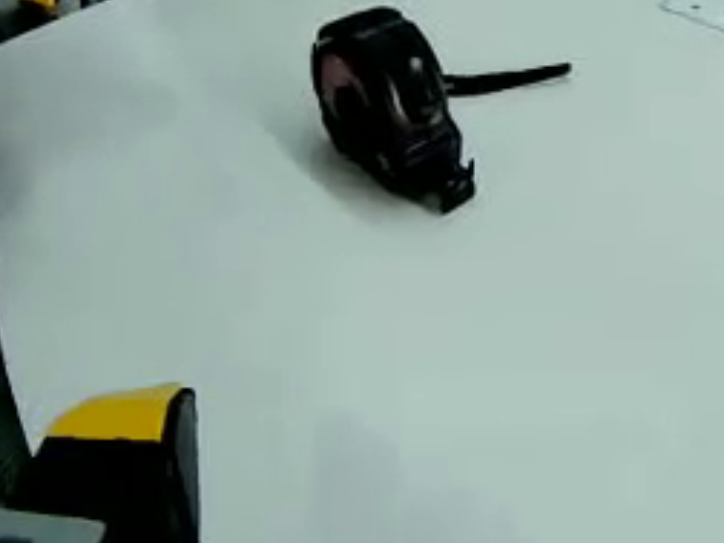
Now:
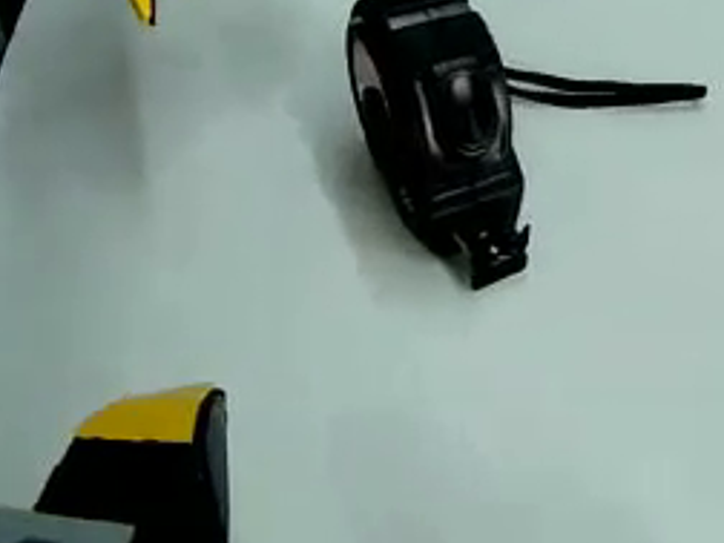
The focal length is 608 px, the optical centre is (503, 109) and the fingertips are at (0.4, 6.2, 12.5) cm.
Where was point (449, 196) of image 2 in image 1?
[416, 148]
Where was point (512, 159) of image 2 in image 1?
[450, 120]
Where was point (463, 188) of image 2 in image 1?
[424, 141]
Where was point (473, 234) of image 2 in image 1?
[433, 176]
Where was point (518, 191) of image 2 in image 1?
[457, 142]
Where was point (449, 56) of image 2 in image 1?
[401, 51]
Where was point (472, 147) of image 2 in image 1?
[427, 112]
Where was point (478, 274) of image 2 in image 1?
[444, 202]
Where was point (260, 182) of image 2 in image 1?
[254, 177]
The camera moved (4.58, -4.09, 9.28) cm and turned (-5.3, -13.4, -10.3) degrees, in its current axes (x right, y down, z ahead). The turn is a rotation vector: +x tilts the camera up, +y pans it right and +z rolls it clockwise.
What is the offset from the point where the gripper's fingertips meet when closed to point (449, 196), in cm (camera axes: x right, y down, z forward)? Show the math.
In image 1: (416, 148)
Lens distortion: small
Corrected for the turn = (416, 148) rotated by (5.3, 13.4, 10.3) degrees = (558, 88)
Shift in x = 558 - 449 = 109 px
Pixels from centre = 558 - 503 = 55 px
Depth = (focal length × move right - pixels from centre × move ahead) / shift = (608 × 4.58 - 55 × 9.28) / 109 = (2784.64 - 510.4) / 109 = 2274.24 / 109 = 20.9 cm
Right of the camera = (x - centre x) × depth / focal length = (449 - 503) × 20.9 / 608 = -1.9 cm
Down from the camera = (y - centre y) × depth / focal length = (196 - 109) × 20.9 / 608 = 3.0 cm
From the fingertips = (right, down, depth) - fingertips = (-1.9, 3.0, 20.9) - (0.4, 6.2, 12.5) = (-2.3, -3.2, 8.4) cm
Would the fingertips close on that exact spot? no
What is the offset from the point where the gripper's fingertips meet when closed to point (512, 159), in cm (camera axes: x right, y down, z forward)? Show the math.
In image 1: (450, 120)
Lens distortion: small
Corrected for the turn = (450, 120) rotated by (5.3, 13.4, 10.3) degrees = (596, 67)
Shift in y = 67 - 159 = -92 px
Pixels from centre = 67 - 109 = -42 px
Depth = (focal length × move down - pixels from centre × move ahead) / shift = (608 × (-4.09) - (-42) × 9.28) / (-92) = (-2486.72 - (-389.76)) / (-92) = -2096.96 / (-92) = 22.8 cm
Right of the camera = (x - centre x) × depth / focal length = (512 - 503) × 22.8 / 608 = 0.3 cm
Down from the camera = (y - centre y) × depth / focal length = (159 - 109) × 22.8 / 608 = 1.9 cm
From the fingertips = (right, down, depth) - fingertips = (0.3, 1.9, 22.8) - (0.4, 6.2, 12.5) = (-0.1, -4.3, 10.3) cm
Would the fingertips close on that exact spot? no
